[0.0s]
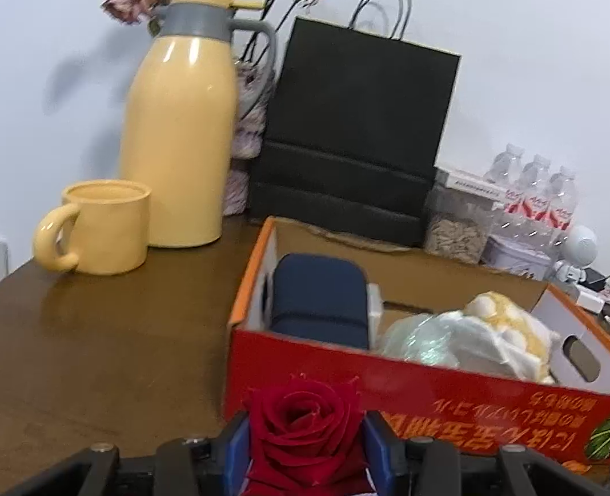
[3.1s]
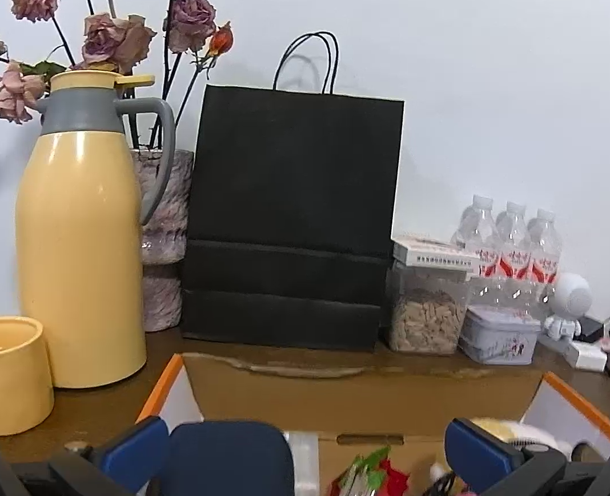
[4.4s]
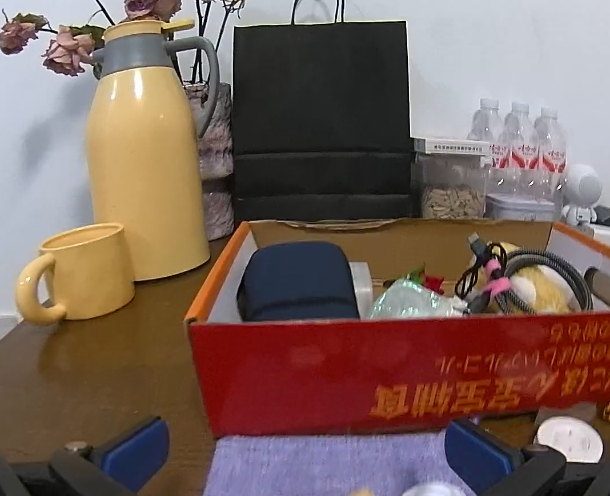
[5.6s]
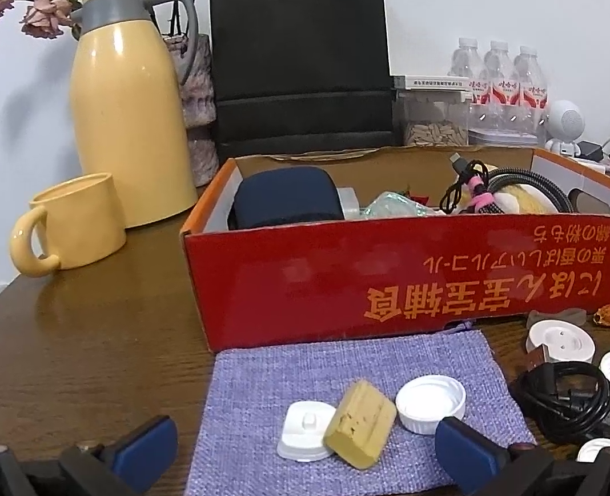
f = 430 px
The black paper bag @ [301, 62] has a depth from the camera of 0.57 meters.
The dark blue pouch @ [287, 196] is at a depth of 0.28 meters.
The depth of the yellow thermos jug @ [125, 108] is 0.43 meters.
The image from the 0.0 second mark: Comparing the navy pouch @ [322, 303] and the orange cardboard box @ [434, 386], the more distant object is the navy pouch.
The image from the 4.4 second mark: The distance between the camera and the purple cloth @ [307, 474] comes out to 0.18 meters.
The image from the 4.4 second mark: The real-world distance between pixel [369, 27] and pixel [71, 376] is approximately 0.56 meters.
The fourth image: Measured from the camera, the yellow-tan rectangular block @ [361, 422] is 0.15 meters away.
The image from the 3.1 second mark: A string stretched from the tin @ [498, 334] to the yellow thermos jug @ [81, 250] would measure 0.51 meters.
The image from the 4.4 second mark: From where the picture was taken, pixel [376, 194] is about 0.61 meters away.
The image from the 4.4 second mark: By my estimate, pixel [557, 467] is 0.07 meters from the camera.
